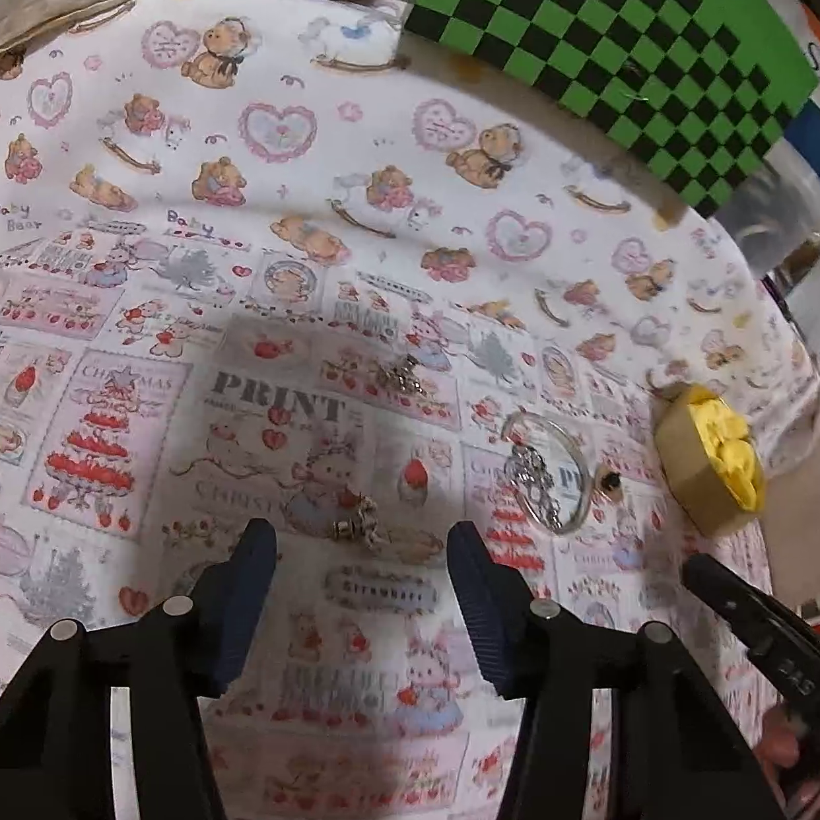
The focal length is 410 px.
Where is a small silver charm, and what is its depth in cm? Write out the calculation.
Location: (362, 526)
Opposite edges: (350, 517), (379, 546)
Span in the image = sqrt((379 - 350)**2 + (546 - 517)**2) = 41 px
Physical span ~ 1.5 cm
Depth = focal length * physical span / span in the image = 410 * 1.5 / 41 = 15.0 cm
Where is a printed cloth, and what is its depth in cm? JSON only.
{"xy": [179, 228], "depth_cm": 19.7}
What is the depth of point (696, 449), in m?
0.209
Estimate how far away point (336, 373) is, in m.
0.175
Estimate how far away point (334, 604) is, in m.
0.126
